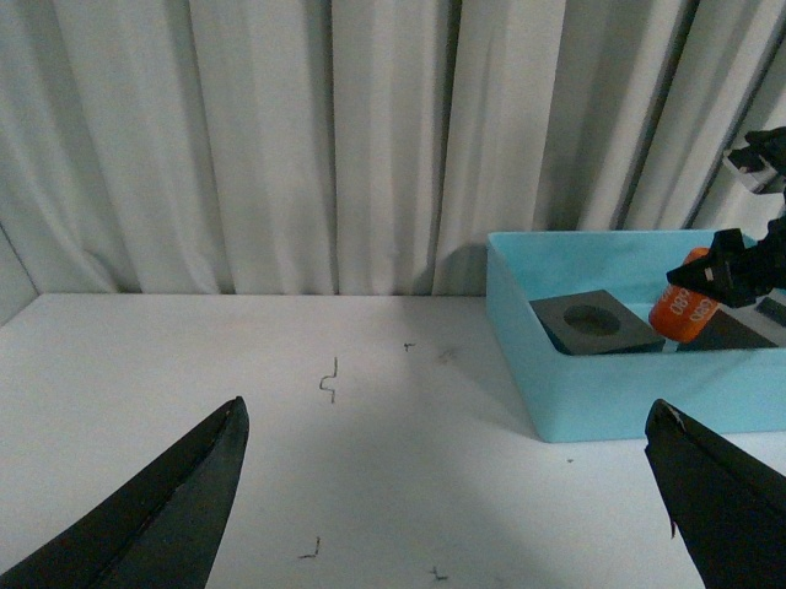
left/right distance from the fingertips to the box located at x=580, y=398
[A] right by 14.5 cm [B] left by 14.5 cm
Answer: A
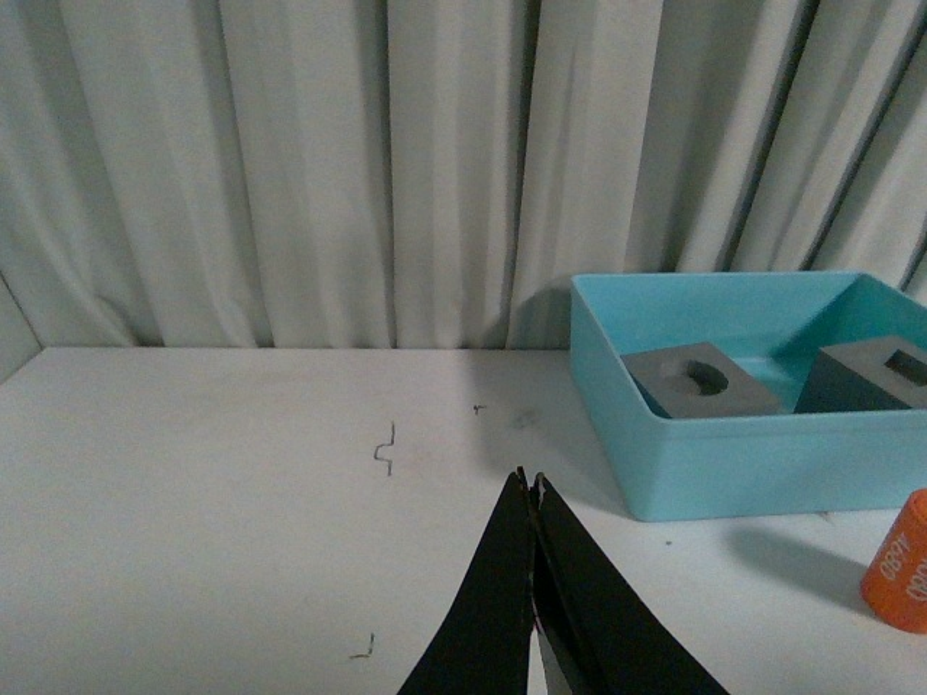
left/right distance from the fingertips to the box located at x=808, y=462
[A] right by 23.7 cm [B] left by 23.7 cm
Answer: A
